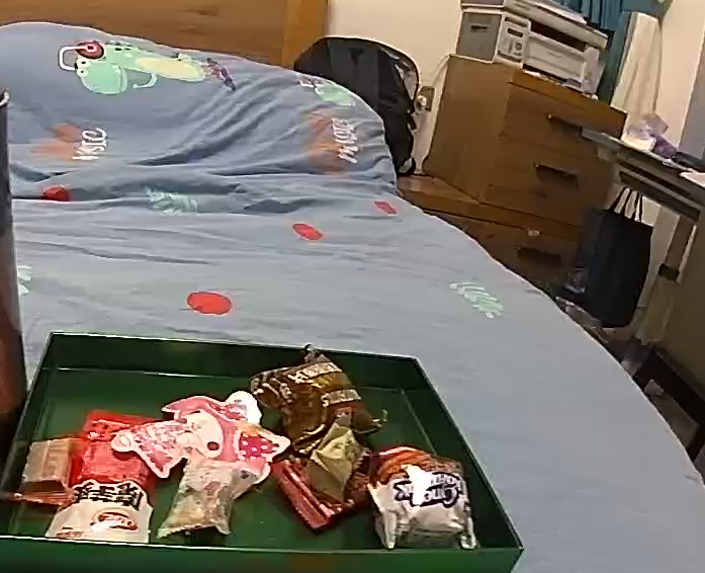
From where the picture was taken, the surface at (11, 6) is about 148.5 centimeters away.
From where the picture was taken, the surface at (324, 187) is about 111.7 centimeters away.
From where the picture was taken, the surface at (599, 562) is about 37.8 centimeters away.
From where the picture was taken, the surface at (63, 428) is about 37.8 centimeters away.
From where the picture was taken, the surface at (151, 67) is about 123.2 centimeters away.
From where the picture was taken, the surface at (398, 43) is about 194.8 centimeters away.
